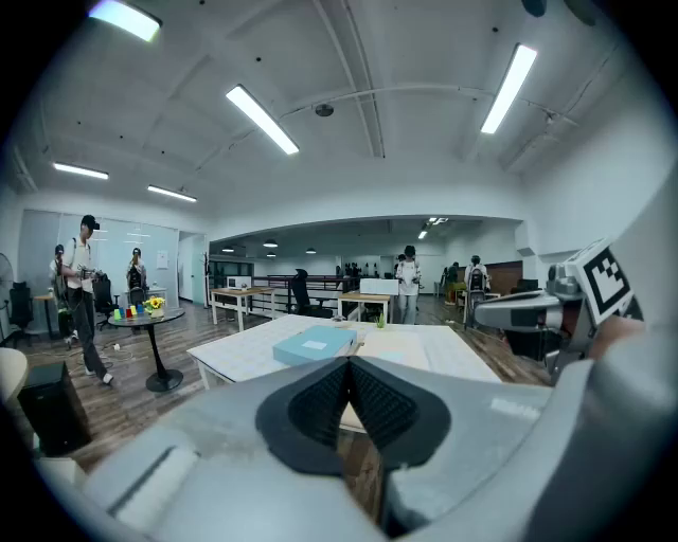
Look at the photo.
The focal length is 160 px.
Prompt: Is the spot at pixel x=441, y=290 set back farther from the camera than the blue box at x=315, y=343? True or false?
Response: True

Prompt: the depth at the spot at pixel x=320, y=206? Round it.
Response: Approximately 304 cm

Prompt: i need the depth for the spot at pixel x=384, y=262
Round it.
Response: Approximately 567 cm

